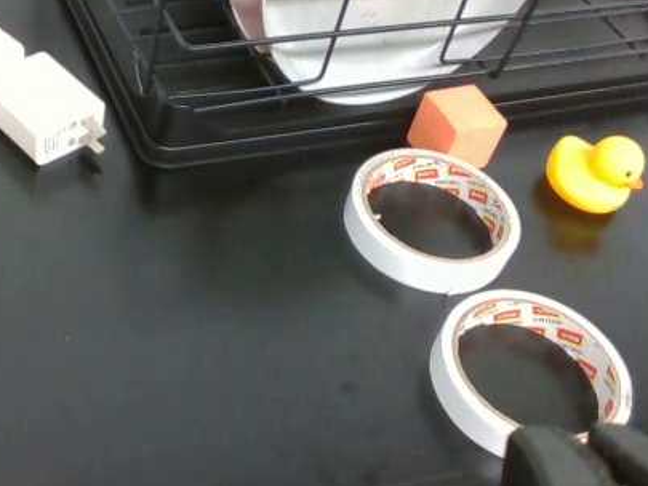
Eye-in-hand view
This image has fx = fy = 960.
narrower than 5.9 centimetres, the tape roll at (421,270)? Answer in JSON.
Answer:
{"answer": false}
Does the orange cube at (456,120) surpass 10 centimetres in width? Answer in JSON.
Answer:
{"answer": false}
